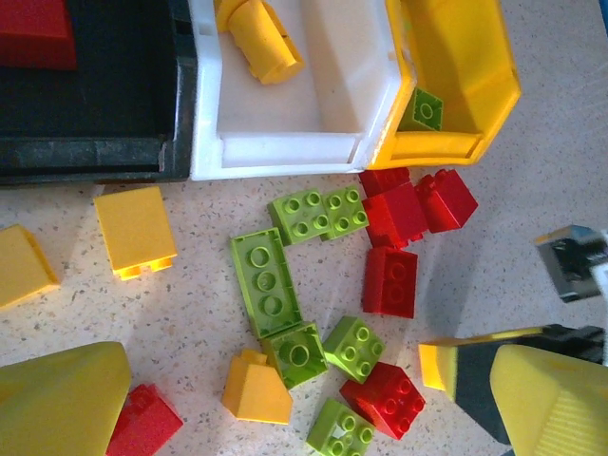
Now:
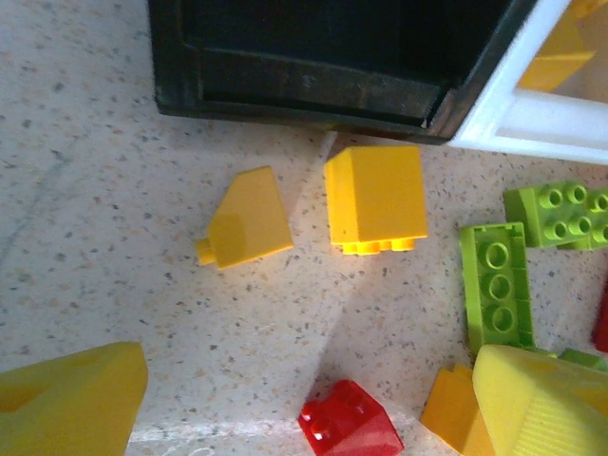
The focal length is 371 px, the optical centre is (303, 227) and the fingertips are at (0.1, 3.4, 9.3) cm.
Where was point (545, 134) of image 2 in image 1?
[270, 160]
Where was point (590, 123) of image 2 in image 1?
[298, 147]
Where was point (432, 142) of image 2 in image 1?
[176, 180]
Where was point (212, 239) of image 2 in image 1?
out of view
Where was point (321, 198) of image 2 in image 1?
[98, 238]
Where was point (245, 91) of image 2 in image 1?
out of view
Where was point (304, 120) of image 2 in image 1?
[50, 181]
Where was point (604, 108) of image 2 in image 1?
[305, 135]
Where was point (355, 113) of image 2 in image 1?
[95, 170]
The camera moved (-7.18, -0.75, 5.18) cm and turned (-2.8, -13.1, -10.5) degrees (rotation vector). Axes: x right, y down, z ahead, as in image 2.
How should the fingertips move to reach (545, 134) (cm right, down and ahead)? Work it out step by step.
Match in image 1: (270, 160)
Lens distortion: small
Without the rotation = (270, 160) rotated by (2.8, 13.1, 10.5) degrees = (370, 143)
Shift in x = 370 - 545 = -175 px
Pixels from centre = 370 - 303 = 67 px
Depth = (focal length · move right - pixels from centre · move ahead) / shift = (371 · (-7.18) - 67 · 5.18) / (-175) = (-2663.78 - 347.06) / (-175) = -3010.84 / (-175) = 17.2 cm
Right of the camera ≈ 11.4 cm
Down from the camera ≈ -4.4 cm
Offset = (right, down, depth) - fingertips = (11.4, -4.4, 17.2) - (0.1, 3.4, 9.3) = (11.3, -7.8, 7.9) cm
Between the fingers? no
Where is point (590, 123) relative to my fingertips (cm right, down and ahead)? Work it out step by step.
Match in image 1: (298, 147)
Lens distortion: small
Without the rotation = (298, 147) rotated by (2.8, 13.1, 10.5) degrees = (401, 134)
Shift in x = 401 - 590 = -189 px
Pixels from centre = 401 - 303 = 98 px
Depth = (focal length · move right - pixels from centre · move ahead) / shift = (371 · (-7.18) - 98 · 5.18) / (-189) = (-2663.78 - 507.64) / (-189) = -3171.42 / (-189) = 16.8 cm
Right of the camera ≈ 13.2 cm
Down from the camera ≈ -4.8 cm
Offset = (right, down, depth) - fingertips = (13.2, -4.8, 16.8) - (0.1, 3.4, 9.3) = (13.1, -8.2, 7.5) cm
Between the fingers? no
